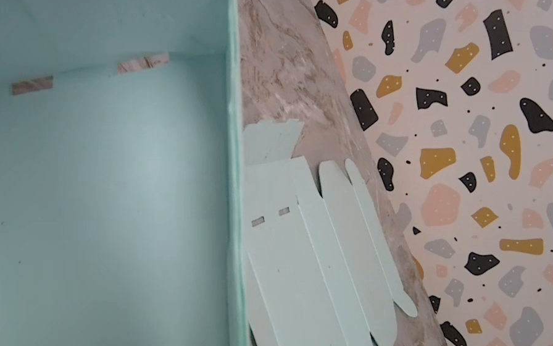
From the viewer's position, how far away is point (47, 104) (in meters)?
0.131

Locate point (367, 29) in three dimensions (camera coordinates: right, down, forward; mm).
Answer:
(131, -198, 636)

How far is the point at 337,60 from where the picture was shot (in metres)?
0.662

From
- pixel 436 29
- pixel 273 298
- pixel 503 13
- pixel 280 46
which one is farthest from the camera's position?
pixel 436 29

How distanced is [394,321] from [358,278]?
86mm

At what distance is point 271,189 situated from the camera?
0.391 metres

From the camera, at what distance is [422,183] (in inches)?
24.97

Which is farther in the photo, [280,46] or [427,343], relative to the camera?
[427,343]

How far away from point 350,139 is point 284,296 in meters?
0.284

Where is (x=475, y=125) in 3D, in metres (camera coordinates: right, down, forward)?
(0.267, -0.059, 0.588)

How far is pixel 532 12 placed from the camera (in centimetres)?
53.9

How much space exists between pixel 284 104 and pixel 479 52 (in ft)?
0.935

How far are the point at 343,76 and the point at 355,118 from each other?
0.242 ft

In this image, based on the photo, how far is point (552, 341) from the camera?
0.585 meters

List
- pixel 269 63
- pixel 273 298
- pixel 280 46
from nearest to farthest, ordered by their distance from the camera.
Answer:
pixel 273 298
pixel 269 63
pixel 280 46

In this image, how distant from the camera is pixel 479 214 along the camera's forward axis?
603 mm

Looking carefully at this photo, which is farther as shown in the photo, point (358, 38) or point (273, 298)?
point (358, 38)

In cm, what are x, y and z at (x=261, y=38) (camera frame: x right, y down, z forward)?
(-1.9, -14.2, 47.8)

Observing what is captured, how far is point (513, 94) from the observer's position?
56.2 centimetres

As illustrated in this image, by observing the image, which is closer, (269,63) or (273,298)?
(273,298)

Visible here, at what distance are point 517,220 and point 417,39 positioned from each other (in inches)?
10.51

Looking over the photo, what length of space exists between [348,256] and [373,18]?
34.6 cm

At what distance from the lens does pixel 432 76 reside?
1.983ft
